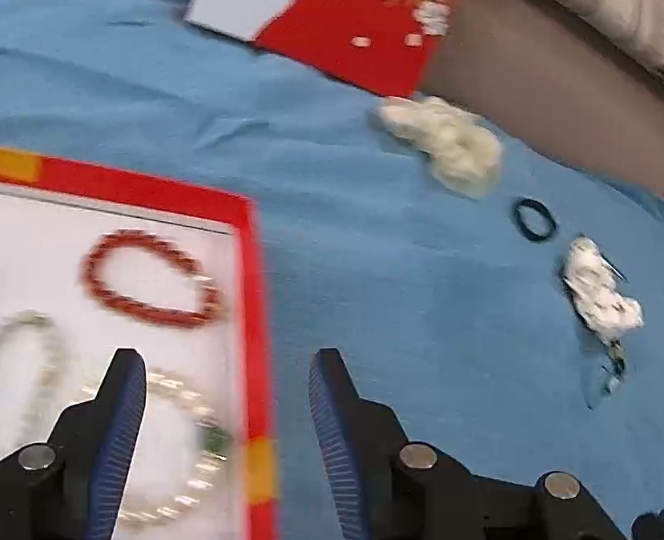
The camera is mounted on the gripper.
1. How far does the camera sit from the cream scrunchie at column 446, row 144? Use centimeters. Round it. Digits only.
40
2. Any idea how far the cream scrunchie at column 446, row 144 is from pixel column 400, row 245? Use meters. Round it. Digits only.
0.12
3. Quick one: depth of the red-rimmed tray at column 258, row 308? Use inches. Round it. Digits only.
9
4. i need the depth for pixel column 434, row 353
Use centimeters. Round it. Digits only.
29
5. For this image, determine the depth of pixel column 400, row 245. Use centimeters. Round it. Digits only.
33
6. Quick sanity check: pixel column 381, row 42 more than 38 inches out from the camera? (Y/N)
N.
